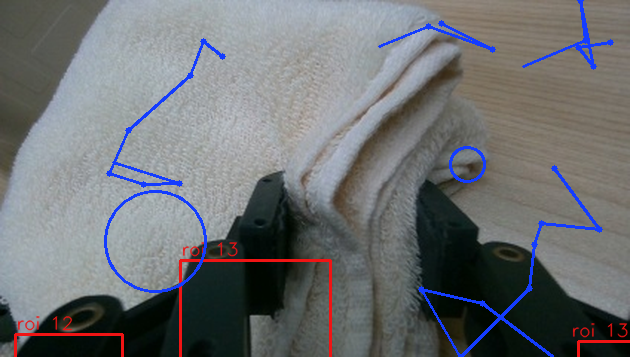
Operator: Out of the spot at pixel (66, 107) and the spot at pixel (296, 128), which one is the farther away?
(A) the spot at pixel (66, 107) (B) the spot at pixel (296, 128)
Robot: A
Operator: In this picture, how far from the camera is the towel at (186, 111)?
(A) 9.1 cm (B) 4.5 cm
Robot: A
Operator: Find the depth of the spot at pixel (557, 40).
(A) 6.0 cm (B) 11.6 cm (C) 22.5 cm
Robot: B
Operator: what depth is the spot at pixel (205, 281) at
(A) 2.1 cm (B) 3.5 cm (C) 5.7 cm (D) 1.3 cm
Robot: C
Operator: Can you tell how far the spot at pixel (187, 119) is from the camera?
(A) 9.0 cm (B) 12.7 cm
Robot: A
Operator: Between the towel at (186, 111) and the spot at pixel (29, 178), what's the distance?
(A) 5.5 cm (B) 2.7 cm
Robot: A
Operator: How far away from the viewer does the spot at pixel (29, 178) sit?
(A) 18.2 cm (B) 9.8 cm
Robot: B
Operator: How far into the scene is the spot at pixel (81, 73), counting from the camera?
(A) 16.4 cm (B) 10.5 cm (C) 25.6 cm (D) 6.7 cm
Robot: B
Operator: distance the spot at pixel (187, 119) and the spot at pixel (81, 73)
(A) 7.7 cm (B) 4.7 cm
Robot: B
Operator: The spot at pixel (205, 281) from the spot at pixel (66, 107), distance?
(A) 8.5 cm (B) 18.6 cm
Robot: A
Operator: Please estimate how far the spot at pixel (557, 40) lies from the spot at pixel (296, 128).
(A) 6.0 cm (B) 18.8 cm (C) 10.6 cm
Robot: C
